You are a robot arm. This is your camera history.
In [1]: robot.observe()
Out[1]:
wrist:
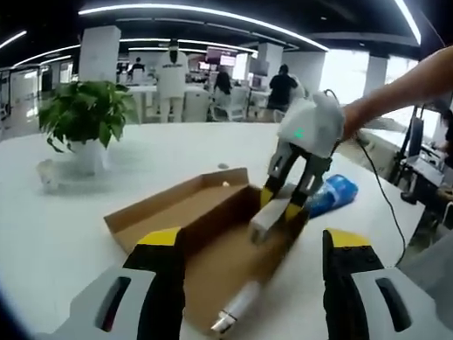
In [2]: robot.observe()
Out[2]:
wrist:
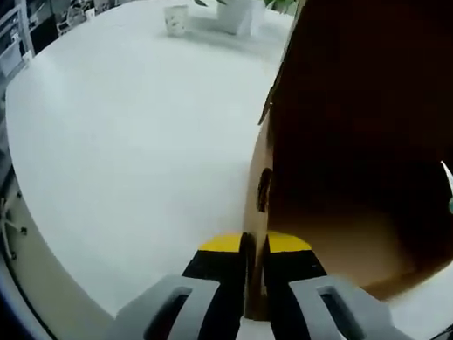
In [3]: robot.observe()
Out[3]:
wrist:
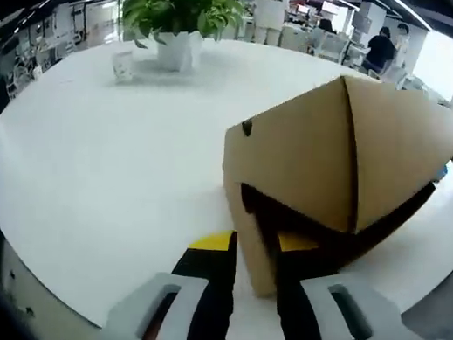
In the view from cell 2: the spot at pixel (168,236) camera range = 17.0 cm
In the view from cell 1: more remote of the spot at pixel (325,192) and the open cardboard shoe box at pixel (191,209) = the spot at pixel (325,192)
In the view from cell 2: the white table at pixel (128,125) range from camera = 23.4 cm
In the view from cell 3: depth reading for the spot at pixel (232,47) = 75.5 cm
